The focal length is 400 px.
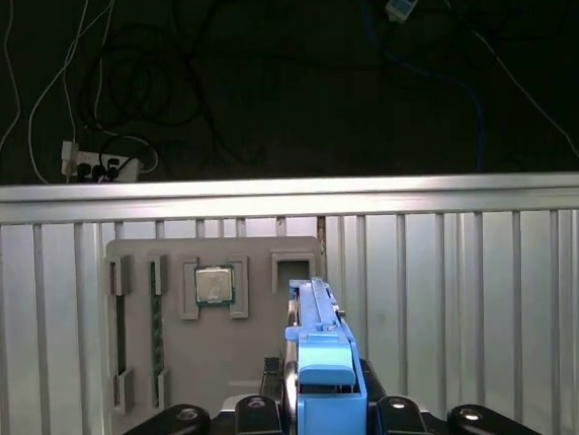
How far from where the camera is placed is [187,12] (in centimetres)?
121.4

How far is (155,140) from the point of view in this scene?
1.218 metres

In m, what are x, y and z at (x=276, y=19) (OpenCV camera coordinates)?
(-0.038, -0.600, 1.215)

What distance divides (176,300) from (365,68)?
105.4 cm

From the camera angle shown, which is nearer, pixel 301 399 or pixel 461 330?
pixel 301 399

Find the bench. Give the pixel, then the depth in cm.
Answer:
[478, 305], 40.2 cm

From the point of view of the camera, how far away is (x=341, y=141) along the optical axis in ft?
4.030

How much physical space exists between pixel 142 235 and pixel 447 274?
30.7 centimetres

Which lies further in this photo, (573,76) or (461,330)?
(573,76)

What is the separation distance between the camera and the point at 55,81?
1.220 m

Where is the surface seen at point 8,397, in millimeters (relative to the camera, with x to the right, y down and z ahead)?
(-278, 179, 396)

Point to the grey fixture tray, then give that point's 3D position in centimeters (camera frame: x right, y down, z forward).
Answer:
(176, 378), at (-11.0, 15.7, 39.0)

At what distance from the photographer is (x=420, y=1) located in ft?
4.005

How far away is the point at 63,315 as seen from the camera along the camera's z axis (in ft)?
1.297

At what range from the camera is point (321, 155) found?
1.227m

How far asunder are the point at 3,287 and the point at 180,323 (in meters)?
0.179

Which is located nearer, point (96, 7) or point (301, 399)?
point (301, 399)

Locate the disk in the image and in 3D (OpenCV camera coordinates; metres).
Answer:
(317,322), at (0.011, 0.041, 0.154)

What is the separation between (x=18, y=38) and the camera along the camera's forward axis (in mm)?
1222

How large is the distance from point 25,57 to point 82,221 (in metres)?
1.132
